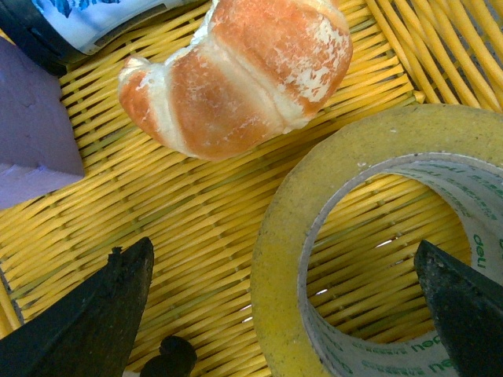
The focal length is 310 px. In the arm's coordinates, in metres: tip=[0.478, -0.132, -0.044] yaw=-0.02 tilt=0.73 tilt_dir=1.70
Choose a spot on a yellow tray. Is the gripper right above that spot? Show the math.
Yellow tray: at (200, 210)
Where the gripper would land: (282, 249)
Gap right in the picture ≈ -0.038 m
Gap up in the picture ≈ 0.019 m
Picture right, in the arm's axes = (cos(yaw), sin(yaw)) = (cos(-0.02), sin(-0.02)) = (1.000, -0.020)
Picture up, in the arm's axes = (-sin(yaw), cos(yaw)) = (0.020, 1.000)
Move = gap right × picture right + gap up × picture up = -0.038 × (1.000, -0.020) + 0.019 × (0.020, 1.000) = (-0.038, 0.020) m
Target = tip + move = (0.478, -0.132) + (-0.038, 0.020) = (0.440, -0.112) m
Length of the move = √((-0.038)² + 0.020²) = 0.043 m
Lined up (within 0.02 m)? 0.043 ≥ 0.02, so no
